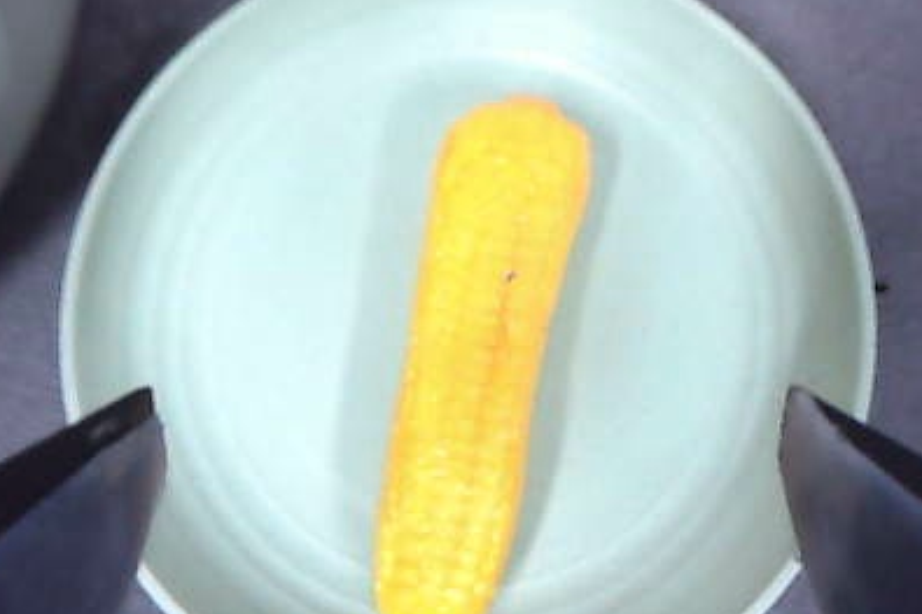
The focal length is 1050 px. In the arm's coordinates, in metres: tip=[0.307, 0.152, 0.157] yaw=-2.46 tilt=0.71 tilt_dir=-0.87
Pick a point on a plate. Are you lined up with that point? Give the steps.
Plate: pixel (736, 215)
Going straight down, the gripper lands at: (472, 487)
Error right in the image ≈ 0.070 m
Error up in the image ≈ 0.075 m
Image right, in the arm's axes = (cos(yaw), sin(yaw)) = (cos(-2.46), sin(-2.46)) = (-0.777, -0.630)
Image up, in the arm's axes = (-sin(yaw), cos(yaw)) = (0.630, -0.777)
Move = error right * image right + error up * image up = 0.070 * (-0.777, -0.630) + 0.075 * (0.630, -0.777) = (-0.007, -0.102) m
Goal = tip + move = (0.307, 0.152) + (-0.007, -0.102) = (0.300, 0.050) m
Length of the move = sqrt((-0.007)^2 + (-0.102)^2) = 0.102 m
Lined up (within 0.02 m)? 0.102 >= 0.02, so no
